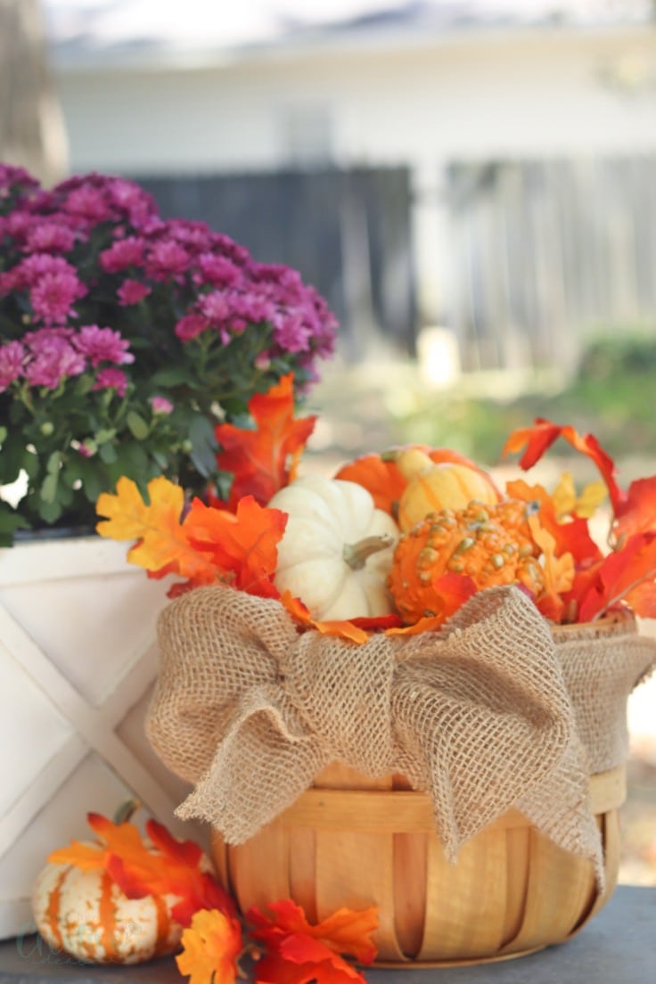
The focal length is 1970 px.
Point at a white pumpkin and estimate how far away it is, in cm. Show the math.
Location: (101, 918)
Opposite edges: (34, 897), (179, 942)
Apparent span = sqrt((179 - 34)**2 + (942 - 897)**2) = 152 px
Actual span ~ 9.6 cm
Distance = focal length * actual span / apparent span = 1970 * 9.6 / 152 = 124.4 cm
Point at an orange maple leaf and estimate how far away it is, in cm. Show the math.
Location: (149, 866)
Opposite edges: (74, 840), (233, 901)
Apparent span = sqrt((233 - 74)**2 + (901 - 840)**2) = 170 px
Actual span ~ 10.9 cm
Distance = focal length * actual span / apparent span = 1970 * 10.9 / 170 = 126.3 cm
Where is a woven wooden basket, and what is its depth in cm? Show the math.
Location: (416, 871)
Opposite edges: (212, 850), (610, 889)
Apparent span = sqrt((610 - 212)**2 + (889 - 850)**2) = 400 px
Actual span ~ 24.3 cm
Distance = focal length * actual span / apparent span = 1970 * 24.3 / 400 = 119.7 cm
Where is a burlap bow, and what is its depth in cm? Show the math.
Location: (372, 713)
Opposite edges: (155, 690), (580, 741)
Apparent span = sqrt((580 - 155)**2 + (741 - 690)**2) = 428 px
Actual span ~ 25.1 cm
Distance = focal length * actual span / apparent span = 1970 * 25.1 / 428 = 115.5 cm
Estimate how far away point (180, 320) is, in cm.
136.1
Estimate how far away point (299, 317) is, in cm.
139.4
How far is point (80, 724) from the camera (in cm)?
133.3
